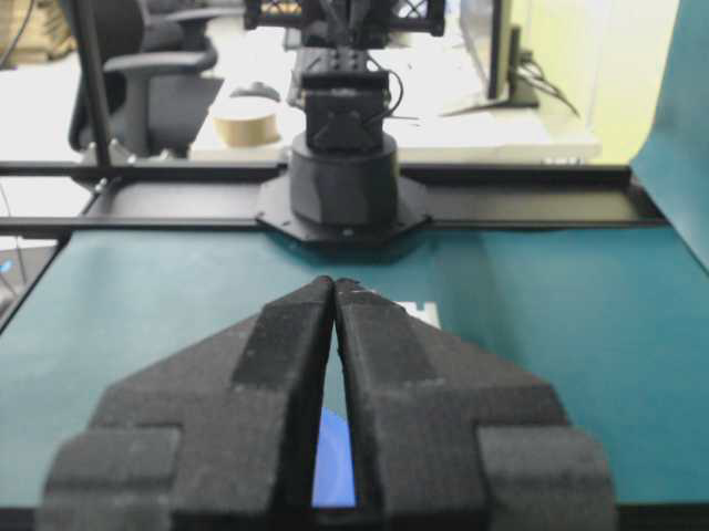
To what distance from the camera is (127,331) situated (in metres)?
0.670

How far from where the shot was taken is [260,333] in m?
0.116

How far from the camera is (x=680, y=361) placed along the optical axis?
2.049 ft

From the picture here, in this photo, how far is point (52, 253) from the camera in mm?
798

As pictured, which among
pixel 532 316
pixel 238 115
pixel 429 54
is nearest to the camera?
pixel 532 316

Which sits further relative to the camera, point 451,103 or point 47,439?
point 451,103

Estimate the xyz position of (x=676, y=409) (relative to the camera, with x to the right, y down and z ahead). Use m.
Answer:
(0.258, 0.106, 0.569)

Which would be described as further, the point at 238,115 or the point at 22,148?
the point at 22,148

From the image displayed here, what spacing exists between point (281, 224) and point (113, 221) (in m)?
0.207

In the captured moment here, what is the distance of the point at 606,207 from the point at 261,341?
0.861m

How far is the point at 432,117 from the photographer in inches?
48.94

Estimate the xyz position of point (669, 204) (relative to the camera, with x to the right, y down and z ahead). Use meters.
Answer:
(0.382, -0.087, 0.862)

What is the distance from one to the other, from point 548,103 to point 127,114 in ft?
3.176

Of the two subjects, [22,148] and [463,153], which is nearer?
[463,153]

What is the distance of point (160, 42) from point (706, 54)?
5.331 feet

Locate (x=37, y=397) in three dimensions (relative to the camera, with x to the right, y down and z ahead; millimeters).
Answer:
(-255, 99, 586)

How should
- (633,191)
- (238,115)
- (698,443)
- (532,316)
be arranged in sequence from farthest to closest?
(238,115) → (633,191) → (532,316) → (698,443)

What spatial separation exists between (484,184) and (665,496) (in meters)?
0.548

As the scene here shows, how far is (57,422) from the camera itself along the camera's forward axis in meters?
0.560

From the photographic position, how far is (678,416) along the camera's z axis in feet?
1.846

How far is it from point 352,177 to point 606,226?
32.1cm

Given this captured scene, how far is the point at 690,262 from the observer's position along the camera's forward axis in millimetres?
778

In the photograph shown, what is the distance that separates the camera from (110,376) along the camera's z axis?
0.609 metres
